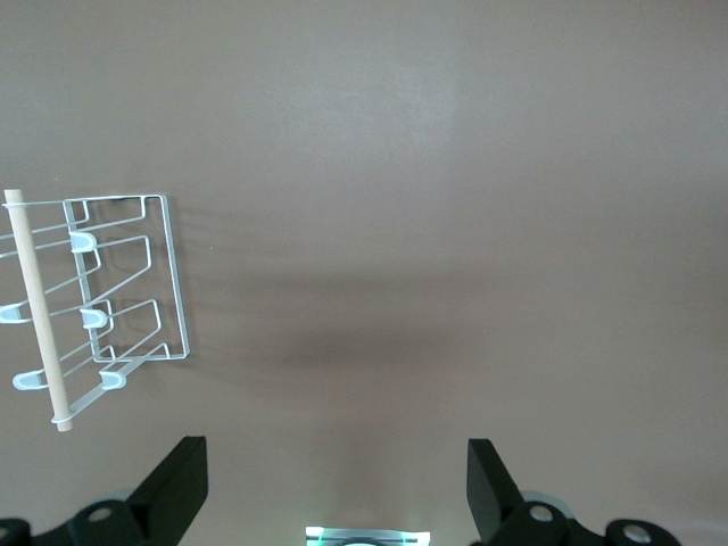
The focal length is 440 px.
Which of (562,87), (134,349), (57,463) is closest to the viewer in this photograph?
(562,87)

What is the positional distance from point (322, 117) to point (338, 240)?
0.160m

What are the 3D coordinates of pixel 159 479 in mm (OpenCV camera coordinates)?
(-57, 55, 120)

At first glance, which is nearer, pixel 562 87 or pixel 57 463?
pixel 562 87

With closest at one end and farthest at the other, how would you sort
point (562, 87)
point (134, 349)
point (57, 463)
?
1. point (562, 87)
2. point (134, 349)
3. point (57, 463)

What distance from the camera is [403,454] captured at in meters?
0.674

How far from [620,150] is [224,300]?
0.569 metres

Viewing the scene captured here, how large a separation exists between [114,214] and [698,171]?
0.781 metres

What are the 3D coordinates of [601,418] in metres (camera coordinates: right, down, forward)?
(0.350, 0.210, 0.656)

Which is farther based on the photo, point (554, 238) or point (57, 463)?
point (57, 463)

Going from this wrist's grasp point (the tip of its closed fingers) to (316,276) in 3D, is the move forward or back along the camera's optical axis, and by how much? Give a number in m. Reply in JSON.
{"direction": "forward", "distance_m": 0.449}

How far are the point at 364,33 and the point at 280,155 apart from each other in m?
0.183

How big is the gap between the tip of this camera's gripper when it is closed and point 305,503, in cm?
61.6

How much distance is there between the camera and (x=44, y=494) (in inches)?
27.47

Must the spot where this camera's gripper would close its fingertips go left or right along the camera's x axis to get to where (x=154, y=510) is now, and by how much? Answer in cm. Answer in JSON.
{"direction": "left", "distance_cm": 4.6}

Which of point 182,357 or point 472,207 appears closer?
point 472,207

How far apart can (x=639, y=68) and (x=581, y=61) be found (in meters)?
0.073

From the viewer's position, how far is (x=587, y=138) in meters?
0.566

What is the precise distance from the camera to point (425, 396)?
652 mm

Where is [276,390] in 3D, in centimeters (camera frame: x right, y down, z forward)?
(-13.4, 16.7, 65.3)

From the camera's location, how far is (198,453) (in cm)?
14.5

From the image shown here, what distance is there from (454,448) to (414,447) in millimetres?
61

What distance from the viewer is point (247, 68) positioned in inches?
21.74

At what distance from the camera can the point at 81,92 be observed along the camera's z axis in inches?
22.08

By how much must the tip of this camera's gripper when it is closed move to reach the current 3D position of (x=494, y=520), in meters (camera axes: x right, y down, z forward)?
(0.044, 0.003, -0.047)

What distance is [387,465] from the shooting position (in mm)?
679

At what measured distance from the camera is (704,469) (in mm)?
672
